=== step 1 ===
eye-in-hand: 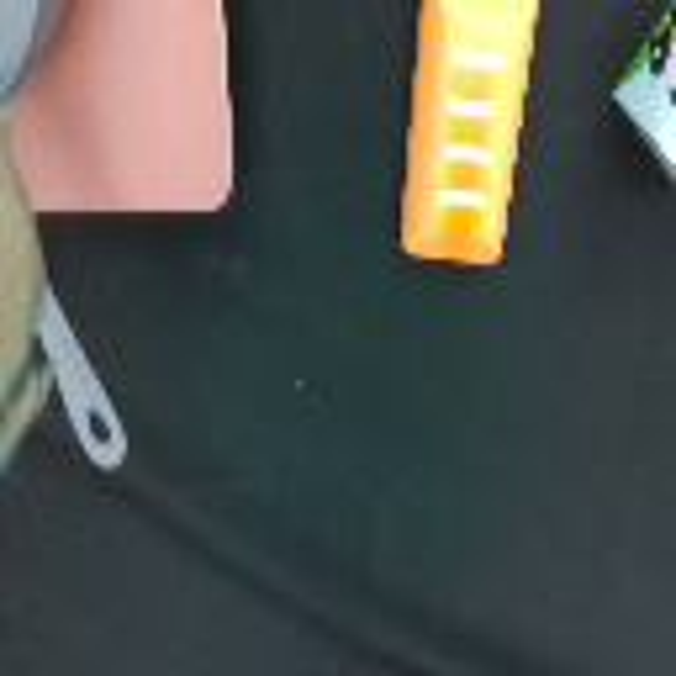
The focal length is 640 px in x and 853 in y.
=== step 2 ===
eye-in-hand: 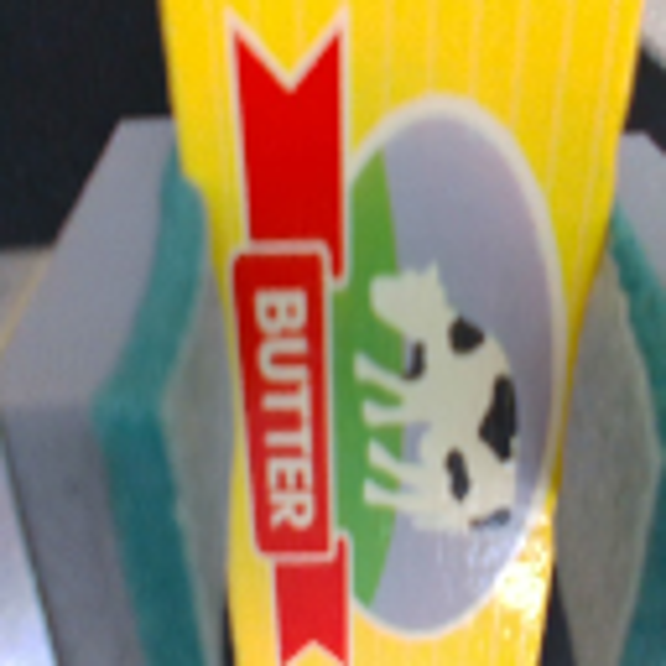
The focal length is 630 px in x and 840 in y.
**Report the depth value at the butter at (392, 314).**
Roughly 7.4 centimeters

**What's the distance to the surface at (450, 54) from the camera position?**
Roughly 6.4 centimeters

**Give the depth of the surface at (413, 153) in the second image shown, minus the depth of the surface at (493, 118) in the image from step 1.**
-21.7 centimeters

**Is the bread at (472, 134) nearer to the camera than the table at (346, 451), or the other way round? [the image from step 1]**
The bread

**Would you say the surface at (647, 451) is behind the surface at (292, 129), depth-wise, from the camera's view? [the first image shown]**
Yes

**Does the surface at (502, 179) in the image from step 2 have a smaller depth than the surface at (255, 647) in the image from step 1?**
Yes

